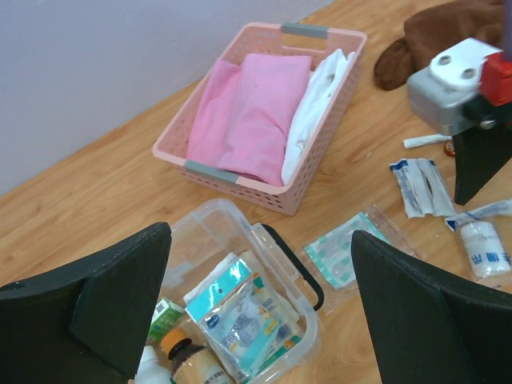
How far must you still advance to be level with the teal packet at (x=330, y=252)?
0.113 meters.

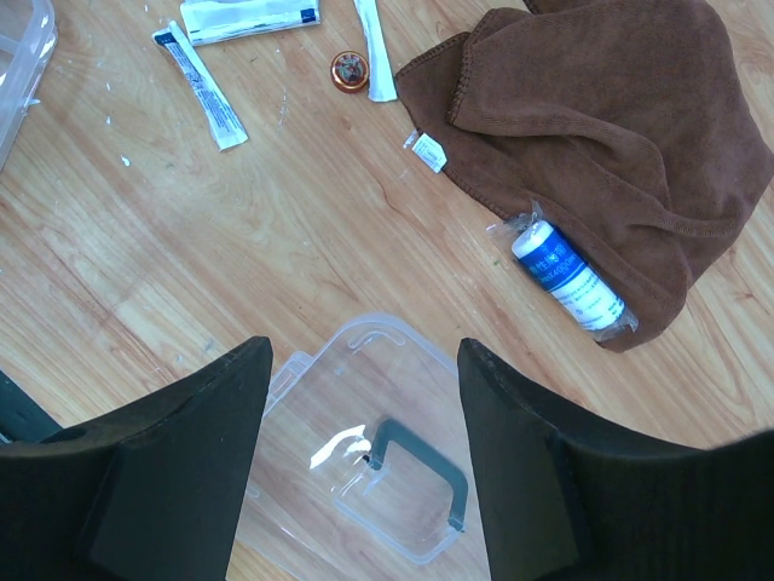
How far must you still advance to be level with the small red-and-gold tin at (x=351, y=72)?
0.227 meters.

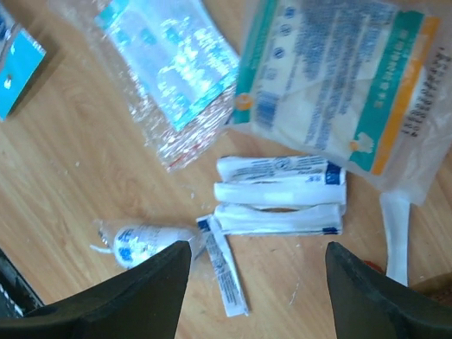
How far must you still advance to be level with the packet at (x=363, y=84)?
0.077 meters.

